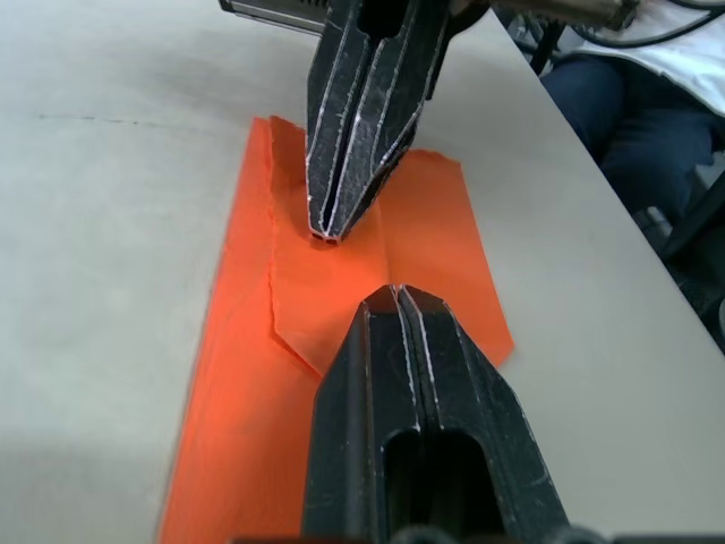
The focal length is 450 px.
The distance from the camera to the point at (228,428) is 8.2 centimeters.
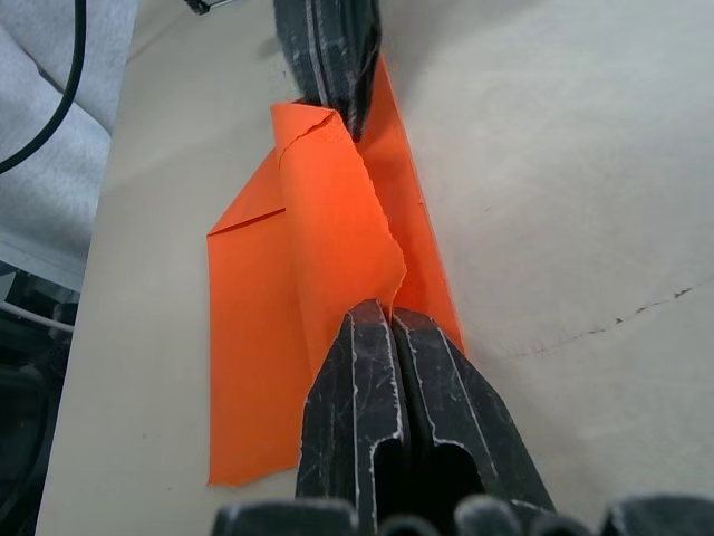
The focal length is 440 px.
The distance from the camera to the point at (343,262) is 10.7 centimeters.
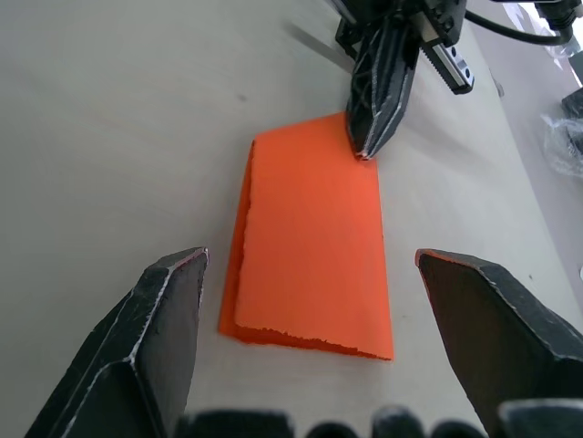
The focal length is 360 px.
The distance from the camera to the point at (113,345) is 6.0 centimeters.
